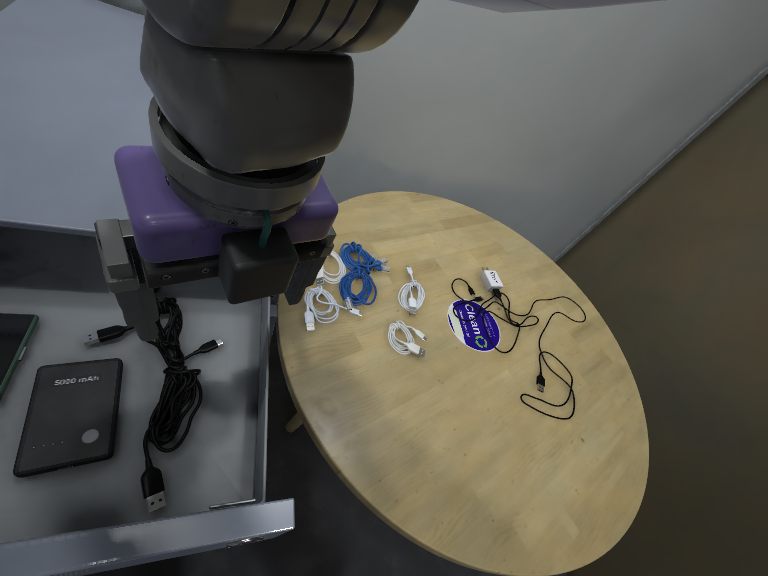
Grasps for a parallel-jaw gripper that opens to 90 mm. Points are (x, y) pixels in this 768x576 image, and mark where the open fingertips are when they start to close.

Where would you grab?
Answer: [[12, 424], [134, 405]]

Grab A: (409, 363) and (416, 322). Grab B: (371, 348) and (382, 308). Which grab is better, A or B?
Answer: A

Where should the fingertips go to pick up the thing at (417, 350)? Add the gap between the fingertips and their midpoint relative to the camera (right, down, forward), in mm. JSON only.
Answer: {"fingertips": [[400, 357], [411, 323]], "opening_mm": 78, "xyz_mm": [39, 91, 597]}

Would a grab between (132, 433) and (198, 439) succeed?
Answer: Yes

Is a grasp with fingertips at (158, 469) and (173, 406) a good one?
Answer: No

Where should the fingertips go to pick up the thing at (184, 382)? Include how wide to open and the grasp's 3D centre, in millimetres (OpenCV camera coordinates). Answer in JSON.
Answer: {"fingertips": [[132, 433], [201, 435]], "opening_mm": 58, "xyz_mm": [-210, 142, 330]}

